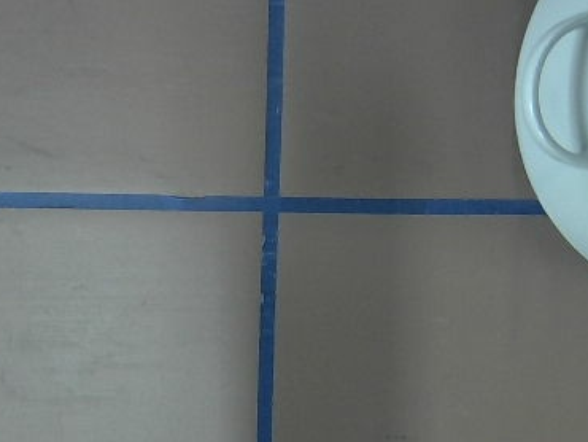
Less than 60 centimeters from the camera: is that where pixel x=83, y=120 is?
yes
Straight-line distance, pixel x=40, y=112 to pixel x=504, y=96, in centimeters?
28.3 centimeters
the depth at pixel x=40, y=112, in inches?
17.1 inches
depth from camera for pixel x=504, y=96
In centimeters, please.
46.1 centimeters
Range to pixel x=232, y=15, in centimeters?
43.9 centimeters
